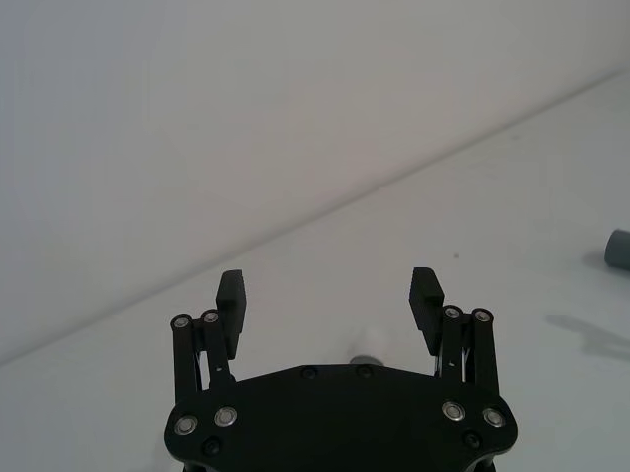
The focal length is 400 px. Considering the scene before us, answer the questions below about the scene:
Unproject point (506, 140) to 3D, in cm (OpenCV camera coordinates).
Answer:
(28.1, -14.0, 57.5)

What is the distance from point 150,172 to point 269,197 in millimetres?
121

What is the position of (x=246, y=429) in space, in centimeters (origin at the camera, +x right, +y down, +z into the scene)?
(-1.5, 4.3, 8.7)

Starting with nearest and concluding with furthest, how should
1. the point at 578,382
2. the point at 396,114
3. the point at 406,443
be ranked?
the point at 406,443 → the point at 578,382 → the point at 396,114

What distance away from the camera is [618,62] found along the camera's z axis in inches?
28.10

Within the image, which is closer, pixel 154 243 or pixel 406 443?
pixel 406 443

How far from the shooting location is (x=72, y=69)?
272mm

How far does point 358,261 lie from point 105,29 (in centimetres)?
27.0

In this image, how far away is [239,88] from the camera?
0.346 m

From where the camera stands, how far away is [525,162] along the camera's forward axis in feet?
1.670

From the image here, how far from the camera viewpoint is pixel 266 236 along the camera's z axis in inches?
16.62

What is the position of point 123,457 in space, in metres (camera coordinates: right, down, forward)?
(-0.114, 0.132, 0.231)

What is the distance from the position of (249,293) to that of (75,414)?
5.94 inches

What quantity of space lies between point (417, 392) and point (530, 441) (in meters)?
0.171

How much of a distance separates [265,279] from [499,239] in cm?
22.5

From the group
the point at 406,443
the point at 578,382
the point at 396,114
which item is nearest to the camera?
the point at 406,443

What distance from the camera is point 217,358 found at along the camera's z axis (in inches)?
4.67

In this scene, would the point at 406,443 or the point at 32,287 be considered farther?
the point at 32,287

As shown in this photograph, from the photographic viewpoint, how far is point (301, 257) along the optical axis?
383mm

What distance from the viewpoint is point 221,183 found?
37.3 cm

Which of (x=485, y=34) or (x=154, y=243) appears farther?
(x=485, y=34)

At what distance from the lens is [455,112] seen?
526 mm

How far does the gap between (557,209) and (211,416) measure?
0.427 metres
